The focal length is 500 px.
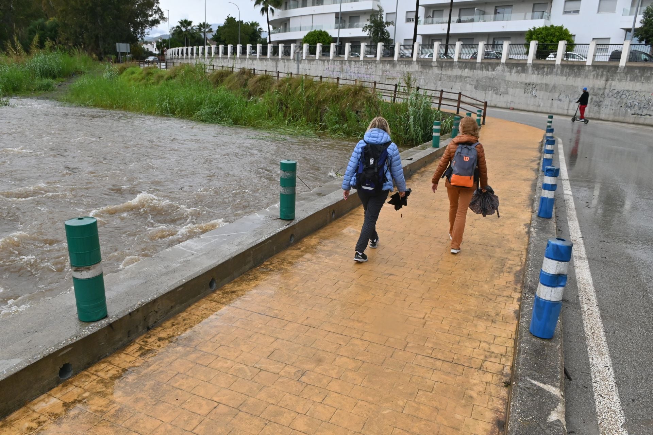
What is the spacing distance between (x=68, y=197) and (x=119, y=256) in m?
3.57

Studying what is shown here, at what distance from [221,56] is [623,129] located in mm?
46477

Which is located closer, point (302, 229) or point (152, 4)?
point (302, 229)

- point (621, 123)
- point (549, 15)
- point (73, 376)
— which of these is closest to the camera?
point (73, 376)

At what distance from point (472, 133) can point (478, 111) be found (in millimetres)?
15617

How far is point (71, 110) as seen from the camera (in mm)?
23531

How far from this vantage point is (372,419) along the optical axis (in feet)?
10.4

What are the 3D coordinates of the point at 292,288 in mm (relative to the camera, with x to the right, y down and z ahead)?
(-341, 717, 5016)

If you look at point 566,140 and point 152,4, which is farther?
point 152,4

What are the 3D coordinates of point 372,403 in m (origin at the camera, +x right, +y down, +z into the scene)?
(0.31, 1.24, 3.32)

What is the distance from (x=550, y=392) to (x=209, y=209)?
275 inches

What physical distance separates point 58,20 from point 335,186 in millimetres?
71700

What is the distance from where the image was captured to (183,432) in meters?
3.01

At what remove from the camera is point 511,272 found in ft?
18.7

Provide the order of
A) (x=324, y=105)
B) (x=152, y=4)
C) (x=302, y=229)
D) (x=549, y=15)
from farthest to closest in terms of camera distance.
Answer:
1. (x=152, y=4)
2. (x=549, y=15)
3. (x=324, y=105)
4. (x=302, y=229)

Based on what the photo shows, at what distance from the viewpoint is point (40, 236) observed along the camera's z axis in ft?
24.2

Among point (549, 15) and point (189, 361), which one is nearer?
point (189, 361)

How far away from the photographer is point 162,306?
423 centimetres

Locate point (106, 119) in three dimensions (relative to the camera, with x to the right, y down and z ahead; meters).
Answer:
(-9.22, -4.12, 20.94)

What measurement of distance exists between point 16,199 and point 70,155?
4.56 metres

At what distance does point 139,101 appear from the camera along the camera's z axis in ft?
80.3

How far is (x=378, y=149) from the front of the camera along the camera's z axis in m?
5.37

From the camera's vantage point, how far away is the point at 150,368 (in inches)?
144
